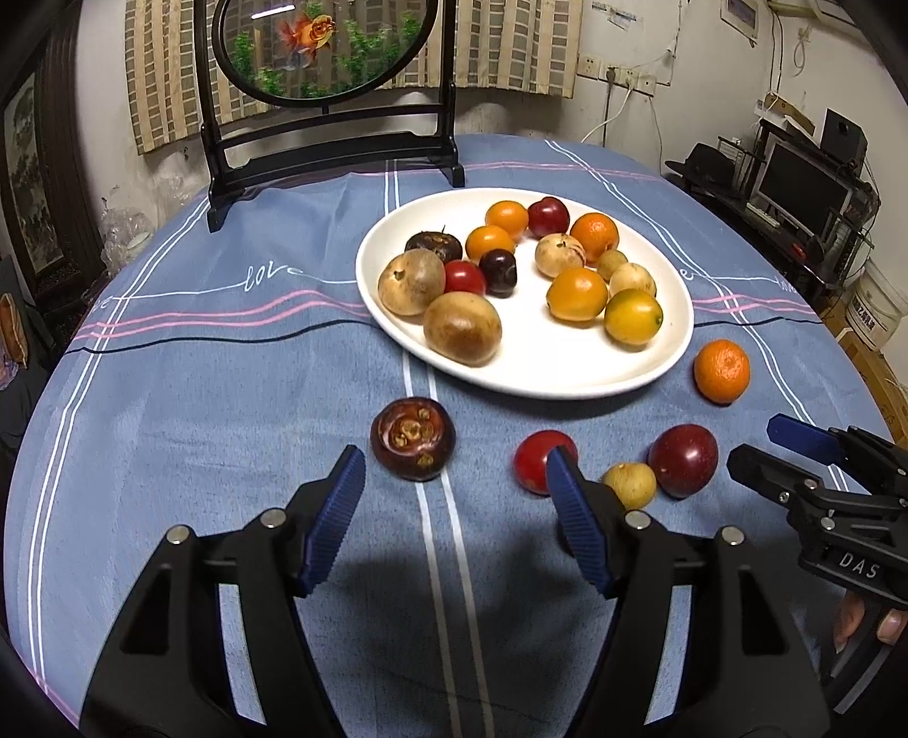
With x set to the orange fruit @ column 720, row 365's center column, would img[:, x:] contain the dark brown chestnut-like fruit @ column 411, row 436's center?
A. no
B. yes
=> A
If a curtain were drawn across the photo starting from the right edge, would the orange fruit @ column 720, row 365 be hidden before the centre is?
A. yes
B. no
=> A
